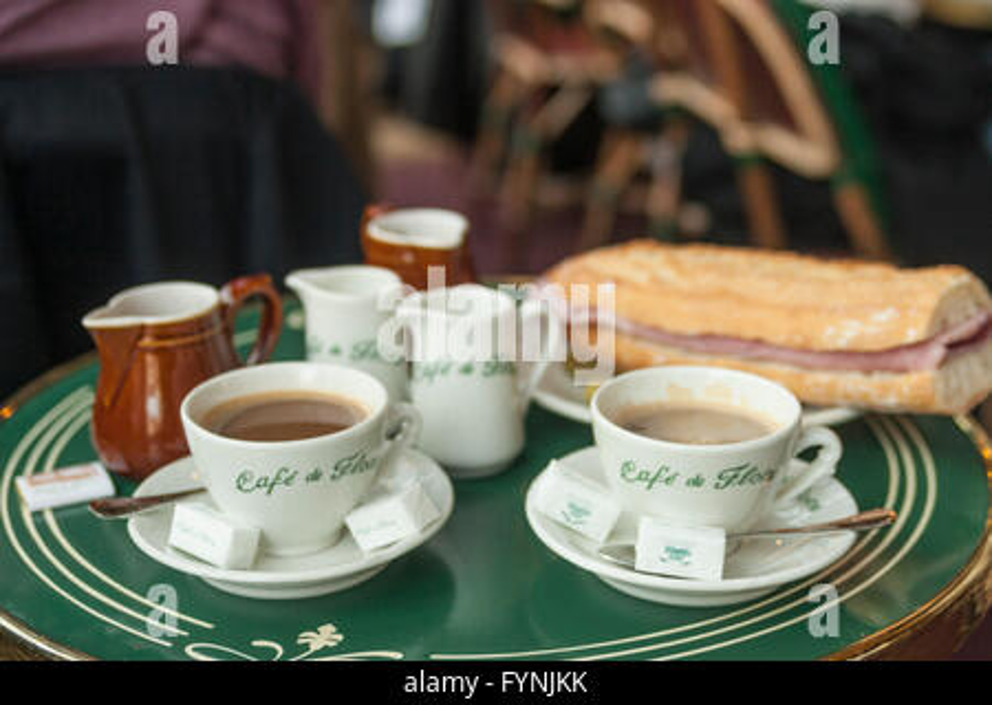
**Question:** What's the small white pitcher @ 475,373's width (metres)? Just the number.
**Answer:** 0.065

**Question:** How big is the terracotta pitcher @ 166,362 along its longest side (metres)? Just the number.
**Answer:** 0.113

**Question:** How long is the white saucer @ 739,567 from one end to the other (metres)? Just the number.
**Answer:** 0.138

**Question:** Tell me how far into the scene the white saucer @ 739,567 sits, measured from the camera. Use metres. Just the number.
**Answer:** 0.758

**Question:** If I drew a straight line from the terracotta pitcher @ 166,362 to the metal teaspoon @ 825,527, how long would it be (metres)? Just the number.
**Answer:** 0.325

